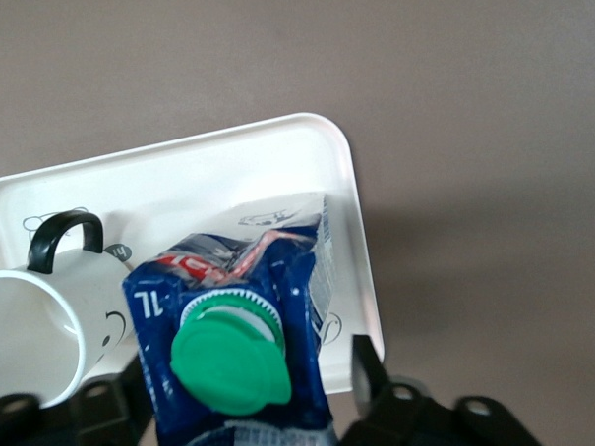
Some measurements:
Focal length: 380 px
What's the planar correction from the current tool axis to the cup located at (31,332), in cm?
Left by 18.5 centimetres, down by 4.7 centimetres
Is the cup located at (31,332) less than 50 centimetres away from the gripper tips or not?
Yes
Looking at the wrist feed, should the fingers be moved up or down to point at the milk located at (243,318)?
Up
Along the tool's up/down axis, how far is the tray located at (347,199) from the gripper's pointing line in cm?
Up by 5.4 centimetres
